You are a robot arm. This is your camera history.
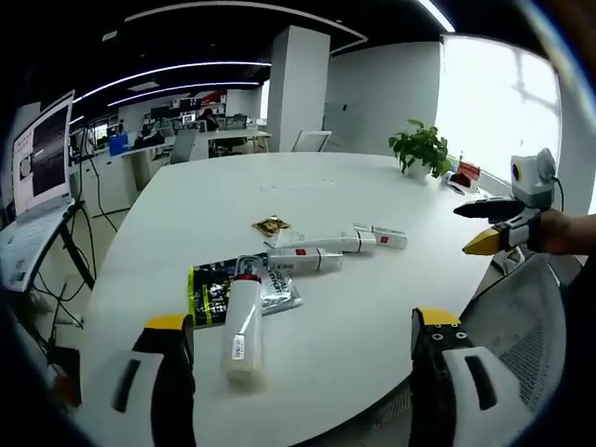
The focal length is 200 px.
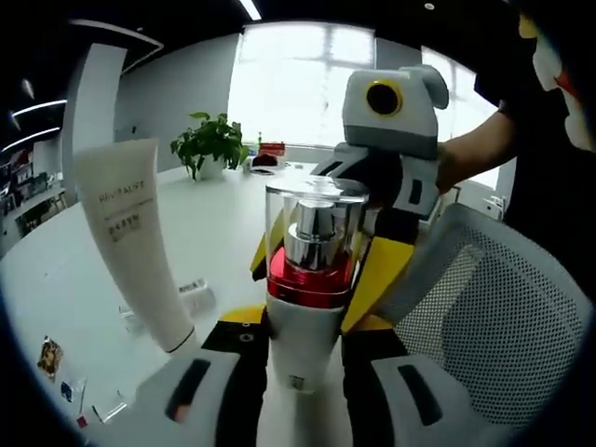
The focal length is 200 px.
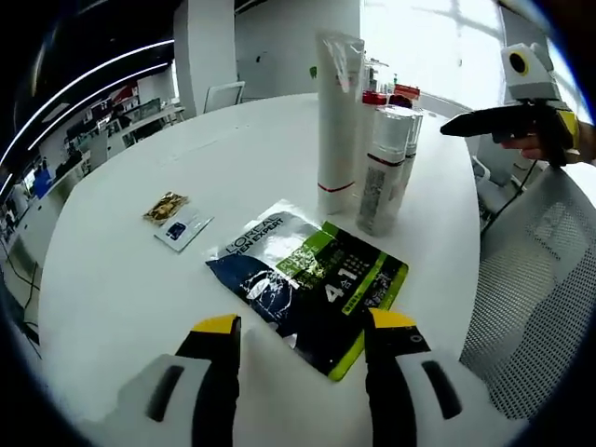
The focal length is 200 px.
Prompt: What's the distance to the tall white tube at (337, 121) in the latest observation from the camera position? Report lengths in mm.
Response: About 151 mm.

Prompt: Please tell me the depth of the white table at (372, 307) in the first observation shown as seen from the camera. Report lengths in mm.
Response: About 256 mm from the camera.

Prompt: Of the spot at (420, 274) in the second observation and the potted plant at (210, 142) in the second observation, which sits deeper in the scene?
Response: The potted plant at (210, 142) in the second observation, I'd say.

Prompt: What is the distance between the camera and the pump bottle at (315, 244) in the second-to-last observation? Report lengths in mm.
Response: 73 mm from the camera.

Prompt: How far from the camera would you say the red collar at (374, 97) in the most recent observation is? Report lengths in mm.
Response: It's roughly 161 mm from the lens.

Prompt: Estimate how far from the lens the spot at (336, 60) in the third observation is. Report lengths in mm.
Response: I'd estimate 116 mm.

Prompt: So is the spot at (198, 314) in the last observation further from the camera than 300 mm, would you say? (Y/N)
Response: N.

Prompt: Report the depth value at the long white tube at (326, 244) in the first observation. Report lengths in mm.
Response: 358 mm from the camera.

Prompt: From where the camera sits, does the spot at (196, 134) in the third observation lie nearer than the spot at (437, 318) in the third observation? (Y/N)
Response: N.

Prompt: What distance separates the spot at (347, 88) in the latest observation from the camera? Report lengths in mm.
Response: Approximately 136 mm.

